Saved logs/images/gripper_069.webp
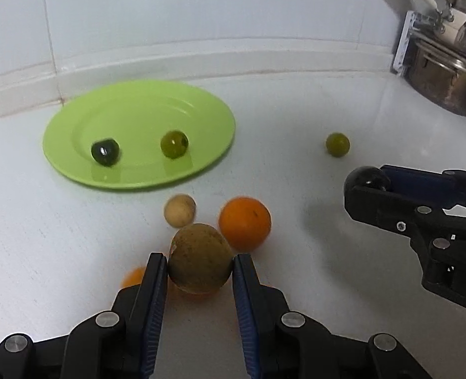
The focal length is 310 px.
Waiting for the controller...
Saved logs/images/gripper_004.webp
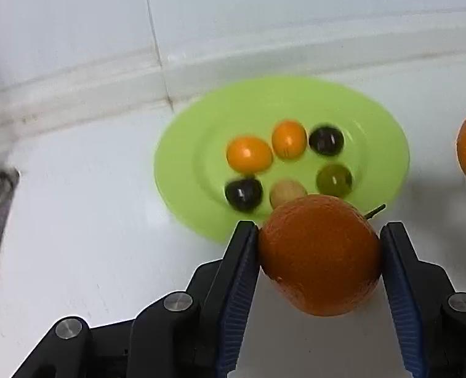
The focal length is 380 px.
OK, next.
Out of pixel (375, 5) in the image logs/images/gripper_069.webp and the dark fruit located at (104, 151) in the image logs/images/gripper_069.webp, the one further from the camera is pixel (375, 5) in the image logs/images/gripper_069.webp.
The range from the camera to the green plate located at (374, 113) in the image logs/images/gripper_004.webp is 0.335 m.
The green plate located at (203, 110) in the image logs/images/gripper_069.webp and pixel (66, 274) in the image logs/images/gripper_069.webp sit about 0.249 m from each other.
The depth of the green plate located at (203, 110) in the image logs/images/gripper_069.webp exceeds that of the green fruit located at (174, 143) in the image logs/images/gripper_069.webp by 0.075 m.
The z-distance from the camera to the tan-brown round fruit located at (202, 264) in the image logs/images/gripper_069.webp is 0.114 m.
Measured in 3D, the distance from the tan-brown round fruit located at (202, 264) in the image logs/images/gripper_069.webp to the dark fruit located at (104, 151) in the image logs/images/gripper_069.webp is 0.206 m.
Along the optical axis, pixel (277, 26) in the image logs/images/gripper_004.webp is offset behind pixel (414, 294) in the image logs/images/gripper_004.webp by 0.318 m.
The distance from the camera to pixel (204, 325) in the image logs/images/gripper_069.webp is 0.190 m.
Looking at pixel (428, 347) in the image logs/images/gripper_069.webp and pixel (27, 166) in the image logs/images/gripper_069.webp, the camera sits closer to pixel (428, 347) in the image logs/images/gripper_069.webp.
